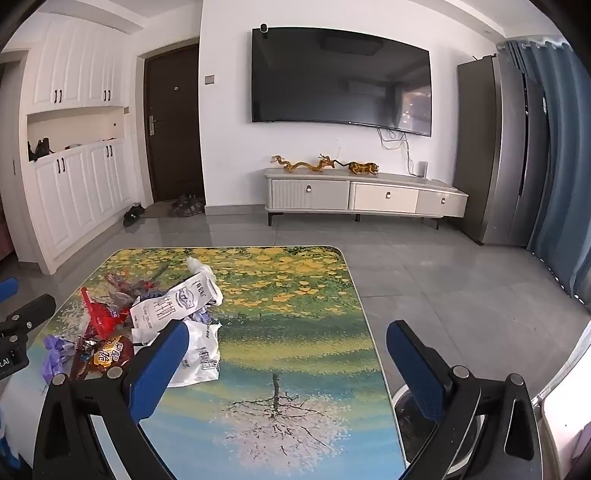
1. Tell me how far into the scene pixel (437, 241) sits, measured from the camera.
(A) 166.5 cm
(B) 98.5 cm
A
2. Tell me how far into the scene pixel (127, 384) sits, measured from the camera.
(A) 2.6 cm
(B) 20.4 cm
(C) 10.2 cm
(D) 5.1 cm
D
3. Tell me how far into the scene pixel (453, 281) sits, measured from the camera.
(A) 116.4 cm
(B) 221.2 cm
A
